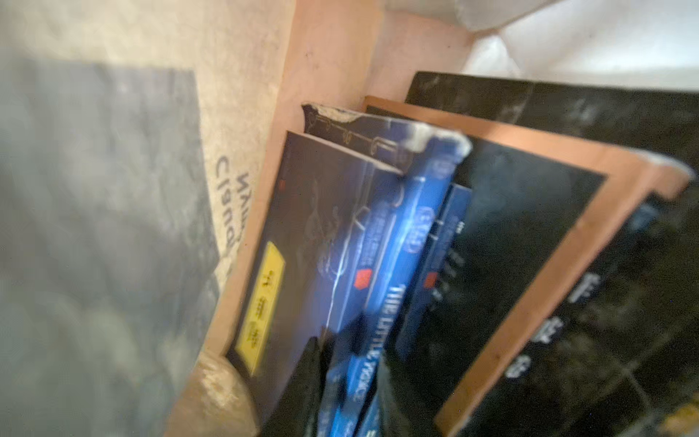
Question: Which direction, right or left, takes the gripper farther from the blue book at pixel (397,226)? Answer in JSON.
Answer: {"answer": "left"}

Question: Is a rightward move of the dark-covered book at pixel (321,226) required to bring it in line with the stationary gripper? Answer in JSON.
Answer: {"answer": true}

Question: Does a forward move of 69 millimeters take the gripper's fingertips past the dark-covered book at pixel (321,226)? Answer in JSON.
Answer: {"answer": true}

